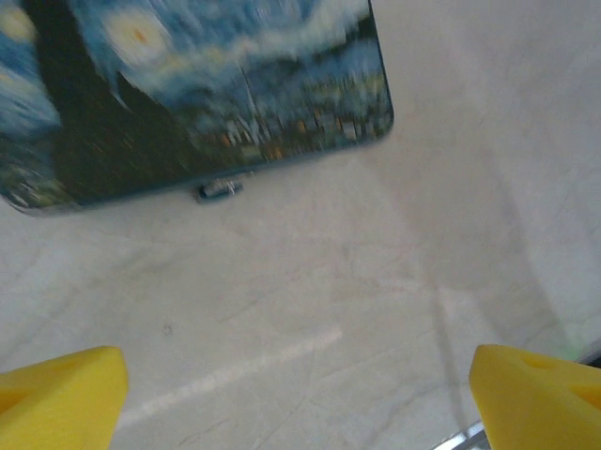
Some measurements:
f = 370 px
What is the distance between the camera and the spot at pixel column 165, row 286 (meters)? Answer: approximately 0.220 m
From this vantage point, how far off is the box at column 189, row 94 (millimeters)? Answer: approximately 152 mm
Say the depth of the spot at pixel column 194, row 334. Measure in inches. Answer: approximately 8.9 in
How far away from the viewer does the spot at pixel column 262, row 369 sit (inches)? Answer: approximately 9.5 in
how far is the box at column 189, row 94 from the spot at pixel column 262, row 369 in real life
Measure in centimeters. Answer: approximately 17.5 cm
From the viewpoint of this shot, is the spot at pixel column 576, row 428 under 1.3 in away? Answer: no
